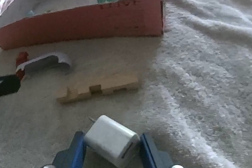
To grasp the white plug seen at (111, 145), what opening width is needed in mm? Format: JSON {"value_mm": 34}
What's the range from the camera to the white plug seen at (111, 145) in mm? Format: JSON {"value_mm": 102}
